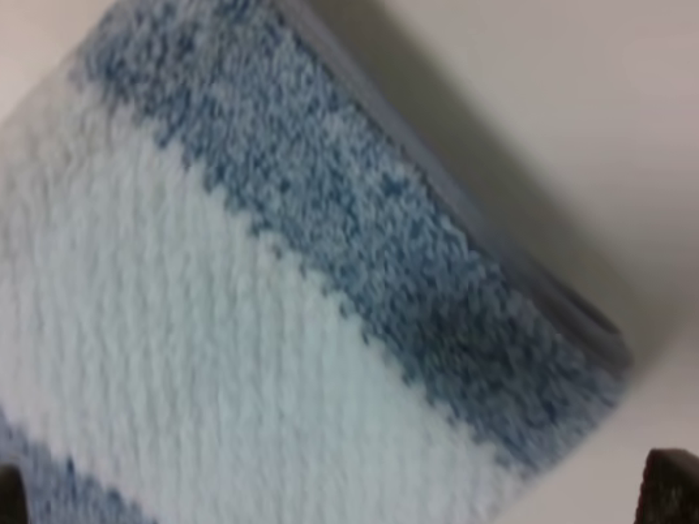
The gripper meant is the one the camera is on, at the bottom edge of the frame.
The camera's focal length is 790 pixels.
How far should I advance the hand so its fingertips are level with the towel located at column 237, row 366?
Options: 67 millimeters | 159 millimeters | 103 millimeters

103 millimeters

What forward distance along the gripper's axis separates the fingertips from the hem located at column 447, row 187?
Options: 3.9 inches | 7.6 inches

3.9 inches

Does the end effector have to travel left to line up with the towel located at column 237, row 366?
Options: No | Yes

Yes

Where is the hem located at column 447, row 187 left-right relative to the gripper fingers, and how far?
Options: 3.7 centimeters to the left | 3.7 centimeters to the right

3.7 centimeters to the right

